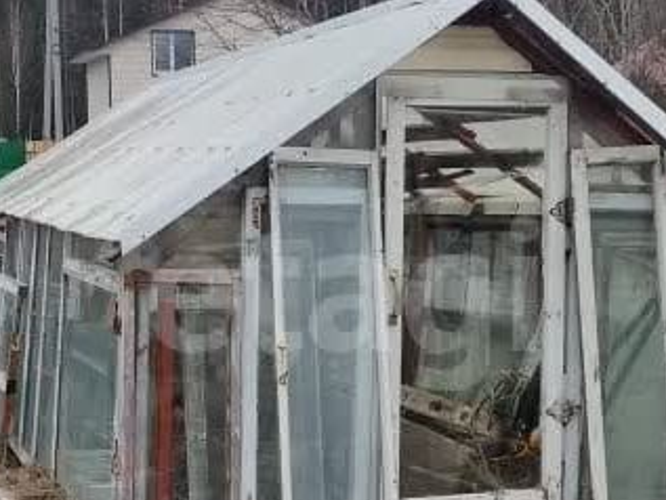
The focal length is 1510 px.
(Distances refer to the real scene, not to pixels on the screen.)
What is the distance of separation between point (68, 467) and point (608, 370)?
313 centimetres

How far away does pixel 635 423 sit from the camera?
7989 mm

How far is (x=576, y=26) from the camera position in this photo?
29.2 metres

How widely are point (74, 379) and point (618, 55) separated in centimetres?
1889

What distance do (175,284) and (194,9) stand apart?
31864mm

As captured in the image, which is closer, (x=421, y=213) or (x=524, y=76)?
(x=524, y=76)

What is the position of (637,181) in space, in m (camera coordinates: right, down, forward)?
(1.61, -0.36, 8.00)

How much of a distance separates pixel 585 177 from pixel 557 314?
0.73 metres

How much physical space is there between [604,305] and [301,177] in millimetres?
1791

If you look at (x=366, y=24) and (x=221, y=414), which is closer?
(x=221, y=414)

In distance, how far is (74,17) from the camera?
189 ft

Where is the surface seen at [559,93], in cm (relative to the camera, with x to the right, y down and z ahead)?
(118, -81, 790)

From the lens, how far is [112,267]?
7625 millimetres

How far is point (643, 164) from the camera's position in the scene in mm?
7983

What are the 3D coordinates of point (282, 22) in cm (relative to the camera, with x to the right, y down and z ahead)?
(-113, -510, 3406)

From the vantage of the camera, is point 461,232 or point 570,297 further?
point 461,232

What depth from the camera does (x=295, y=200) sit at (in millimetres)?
7433

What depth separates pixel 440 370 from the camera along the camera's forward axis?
9.79 meters

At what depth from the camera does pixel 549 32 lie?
7.63 m

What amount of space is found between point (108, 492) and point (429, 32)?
9.12 feet

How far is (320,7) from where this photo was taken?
3617 centimetres
